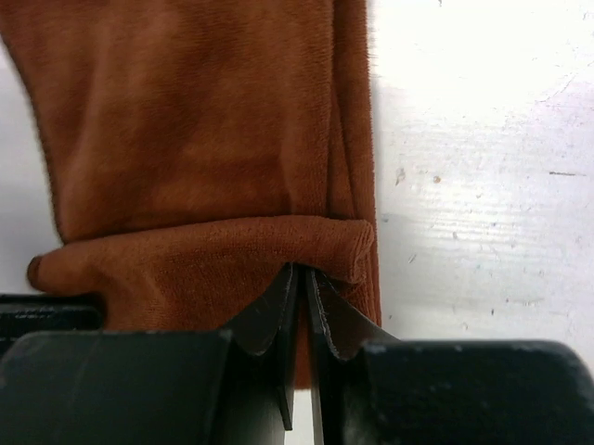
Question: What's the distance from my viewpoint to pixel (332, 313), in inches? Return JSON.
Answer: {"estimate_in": 3.7}

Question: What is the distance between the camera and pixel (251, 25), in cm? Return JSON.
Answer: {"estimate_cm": 14.0}

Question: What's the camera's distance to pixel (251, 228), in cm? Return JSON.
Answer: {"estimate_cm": 14.9}

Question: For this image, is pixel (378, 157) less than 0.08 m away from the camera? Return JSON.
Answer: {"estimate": false}

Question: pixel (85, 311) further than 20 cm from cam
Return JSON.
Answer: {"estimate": false}

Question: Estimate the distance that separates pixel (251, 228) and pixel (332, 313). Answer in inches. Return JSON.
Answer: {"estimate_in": 2.6}

